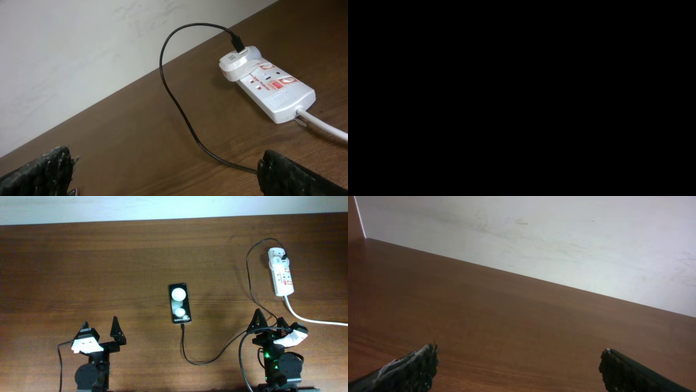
> What's the approach distance from the fingertips to the socket at 275,88 in inches?
7.9 inches from the fingertips.
> gap between jaw tips and the plug at 237,39 in inches?
About 12.0 inches straight-line.
> Does the socket at 275,88 lie left or right of the jaws?
Hmm, right.
